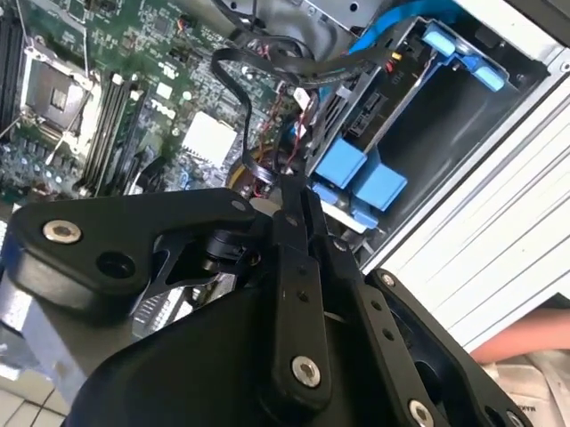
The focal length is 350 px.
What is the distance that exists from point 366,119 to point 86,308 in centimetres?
17.9

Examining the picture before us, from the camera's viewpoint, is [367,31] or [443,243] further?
[443,243]

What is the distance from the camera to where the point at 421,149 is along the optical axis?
0.26 m

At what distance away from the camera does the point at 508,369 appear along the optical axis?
60.7cm

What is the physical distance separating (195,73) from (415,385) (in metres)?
0.33

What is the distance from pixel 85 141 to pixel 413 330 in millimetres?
399

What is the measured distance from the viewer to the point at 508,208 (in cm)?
37.7

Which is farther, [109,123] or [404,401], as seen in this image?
[109,123]

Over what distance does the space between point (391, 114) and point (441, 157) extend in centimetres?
5.0

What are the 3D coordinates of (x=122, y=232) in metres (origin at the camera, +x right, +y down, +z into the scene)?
(-0.036, 0.005, 0.078)

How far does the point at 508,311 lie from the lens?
1.476 ft

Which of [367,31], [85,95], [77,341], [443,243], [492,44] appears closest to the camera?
[77,341]

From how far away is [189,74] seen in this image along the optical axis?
33.6 centimetres

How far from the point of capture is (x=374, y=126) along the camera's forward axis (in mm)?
207

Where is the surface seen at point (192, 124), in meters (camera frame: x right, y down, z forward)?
(-0.092, -0.088, 0.355)

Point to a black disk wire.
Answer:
[247, 118]

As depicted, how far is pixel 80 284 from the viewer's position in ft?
0.21

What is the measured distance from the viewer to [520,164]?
353mm
